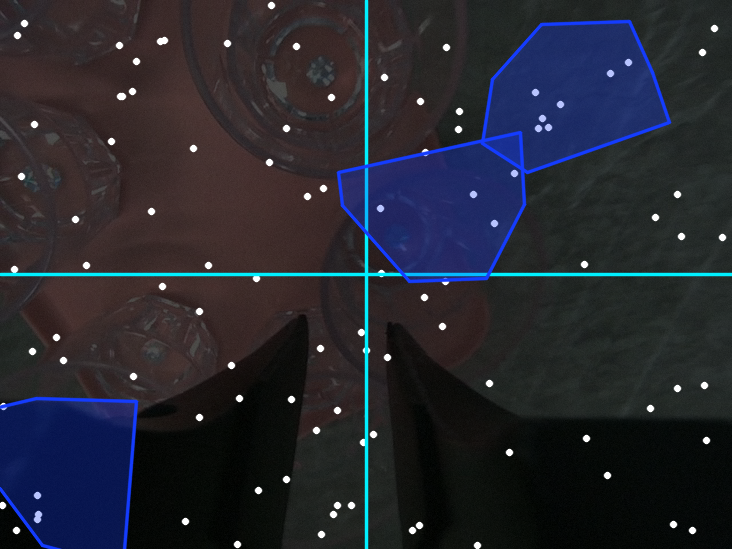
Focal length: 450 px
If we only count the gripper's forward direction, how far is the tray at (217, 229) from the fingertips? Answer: 8.3cm
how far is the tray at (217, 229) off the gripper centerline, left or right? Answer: left 7.0cm
